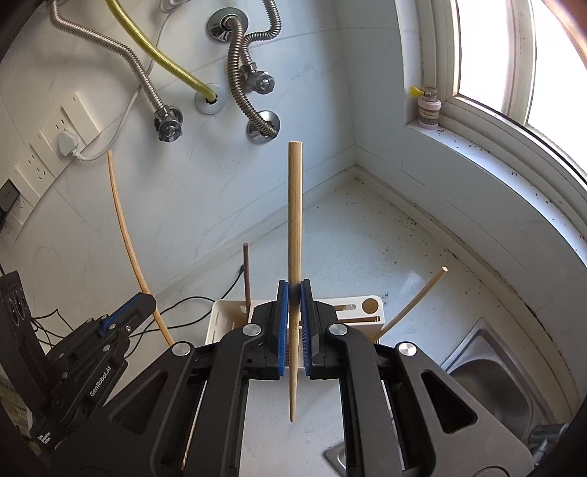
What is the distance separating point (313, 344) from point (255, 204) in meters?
0.436

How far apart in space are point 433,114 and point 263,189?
376mm

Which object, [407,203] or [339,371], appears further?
[407,203]

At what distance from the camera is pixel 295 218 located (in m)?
0.113

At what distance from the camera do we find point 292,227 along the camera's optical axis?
0.375 feet

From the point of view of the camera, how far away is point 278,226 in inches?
21.72

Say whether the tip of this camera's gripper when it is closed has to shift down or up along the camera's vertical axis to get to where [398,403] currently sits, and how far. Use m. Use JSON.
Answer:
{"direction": "down", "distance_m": 0.019}

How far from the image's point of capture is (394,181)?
475 mm

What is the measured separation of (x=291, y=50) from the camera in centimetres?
30.0

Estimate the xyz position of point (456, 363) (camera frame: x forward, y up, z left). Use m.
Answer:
(0.269, -0.233, -0.295)

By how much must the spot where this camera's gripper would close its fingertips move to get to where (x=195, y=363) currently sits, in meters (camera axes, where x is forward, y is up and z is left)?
(-0.065, -0.009, 0.035)

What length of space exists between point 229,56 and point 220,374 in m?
0.309

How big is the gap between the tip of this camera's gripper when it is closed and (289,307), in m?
0.009

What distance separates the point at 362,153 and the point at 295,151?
0.482 metres

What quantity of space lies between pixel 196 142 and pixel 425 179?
43.2cm

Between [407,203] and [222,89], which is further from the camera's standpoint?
[407,203]

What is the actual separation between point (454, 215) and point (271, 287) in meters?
0.401

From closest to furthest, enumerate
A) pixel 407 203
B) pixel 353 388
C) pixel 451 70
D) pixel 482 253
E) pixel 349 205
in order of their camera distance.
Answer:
pixel 353 388 < pixel 451 70 < pixel 482 253 < pixel 407 203 < pixel 349 205

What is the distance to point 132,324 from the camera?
0.442 feet

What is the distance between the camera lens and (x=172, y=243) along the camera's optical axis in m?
0.433

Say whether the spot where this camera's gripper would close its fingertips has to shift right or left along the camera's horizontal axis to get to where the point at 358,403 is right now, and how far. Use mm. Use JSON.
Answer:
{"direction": "right", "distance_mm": 17}

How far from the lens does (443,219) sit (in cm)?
39.4

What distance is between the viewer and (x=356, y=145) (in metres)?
0.524

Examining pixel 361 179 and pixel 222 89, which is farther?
pixel 361 179

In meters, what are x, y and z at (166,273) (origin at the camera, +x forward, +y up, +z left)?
(0.468, -0.097, 0.293)

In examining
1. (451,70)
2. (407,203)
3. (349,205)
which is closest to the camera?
(451,70)

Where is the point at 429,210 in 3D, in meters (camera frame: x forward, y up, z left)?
(0.420, 0.046, -0.297)
